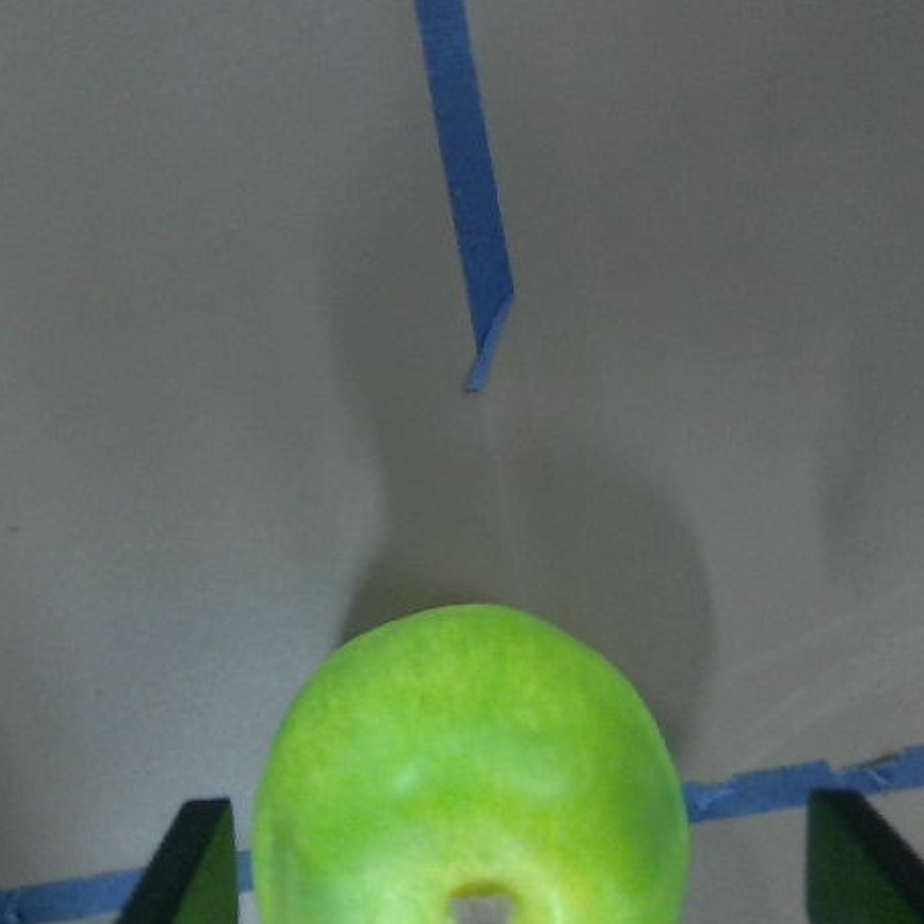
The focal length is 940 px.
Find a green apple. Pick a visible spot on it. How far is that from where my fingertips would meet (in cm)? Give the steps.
Where the fingertips would meet: at (514, 816), depth ≈ 16.0 cm
Green apple: at (470, 767), depth ≈ 15.7 cm
Ahead = object depth − fingertip depth = 15.7 − 16.0 = -0.3 cm
Right of the fingertips ≈ -0.8 cm
Down from the fingertips ≈ -1.0 cm
Total distance = √(ahead² + right² + down²) = √((-0.3)² + (-0.8)² + (-1.0)²) = 1.3 cm
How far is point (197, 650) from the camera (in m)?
0.210
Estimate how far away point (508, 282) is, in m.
0.195
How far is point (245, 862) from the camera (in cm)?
21.2
